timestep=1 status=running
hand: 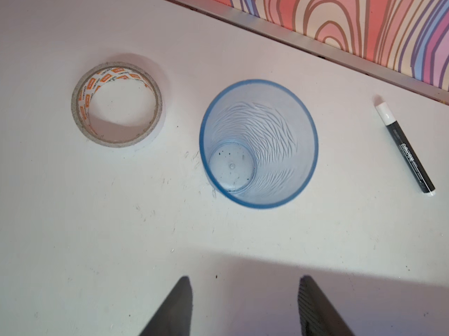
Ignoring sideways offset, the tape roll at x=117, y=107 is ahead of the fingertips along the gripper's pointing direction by 21.0 centimeters.
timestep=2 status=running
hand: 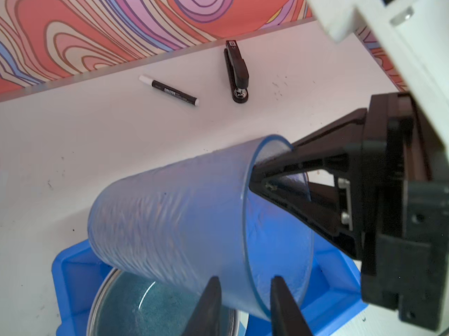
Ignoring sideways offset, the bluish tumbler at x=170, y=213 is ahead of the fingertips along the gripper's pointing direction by 4.4 centimeters.
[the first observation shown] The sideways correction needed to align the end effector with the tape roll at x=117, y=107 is 14.7 centimeters left.
